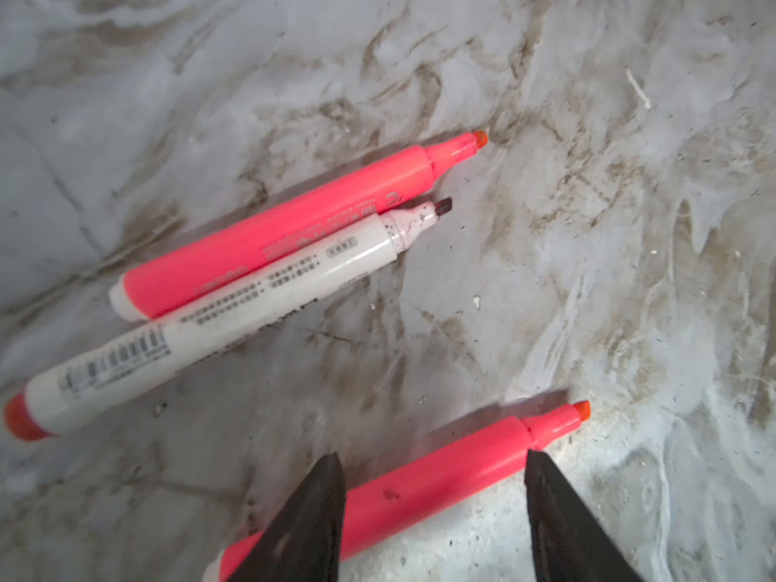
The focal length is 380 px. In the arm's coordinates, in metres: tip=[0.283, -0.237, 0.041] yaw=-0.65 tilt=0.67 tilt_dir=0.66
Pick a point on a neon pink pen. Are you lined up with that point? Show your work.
Neon pink pen: pixel (431, 483)
Where the gripper would land if it went straight down: (420, 456)
Error right in the picture ~ 0.002 m
Error up in the picture ~ -0.006 m
Picture right, in the arm's axes = (cos(yaw), sin(yaw)) = (cos(-0.65), sin(-0.65)) = (0.796, -0.605)
Picture up, in the arm's axes = (-sin(yaw), cos(yaw)) = (0.605, 0.796)
Move = error right * picture right + error up * picture up = 0.002 * (0.796, -0.605) + (-0.006) * (0.605, 0.796) = (-0.002, -0.006) m
Target = tip + move = (0.283, -0.237) + (-0.002, -0.006) = (0.281, -0.243) m
Length of the move = sqrt((-0.002)**2 + (-0.006)**2) = 0.006 m
Lined up (within 0.02 m)? 0.006 < 0.02, so yes
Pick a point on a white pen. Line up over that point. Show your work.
White pen: pixel (210, 318)
Where the gripper would land if it went straight down: (420, 456)
Error right in the picture ~ -0.060 m
Error up in the picture ~ 0.039 m
Picture right, in the arm's axes = (cos(yaw), sin(yaw)) = (cos(-0.65), sin(-0.65)) = (0.796, -0.605)
Picture up, in the arm's axes = (-sin(yaw), cos(yaw)) = (0.605, 0.796)
Move = error right * picture right + error up * picture up = -0.060 * (0.796, -0.605) + 0.039 * (0.605, 0.796) = (-0.024, 0.067) m
Target = tip + move = (0.283, -0.237) + (-0.024, 0.067) = (0.259, -0.170) m
Length of the move = sqrt((-0.024)**2 + 0.067**2) = 0.071 m
Lined up before the move (within 0.02 m)? 0.071 >= 0.02, so no
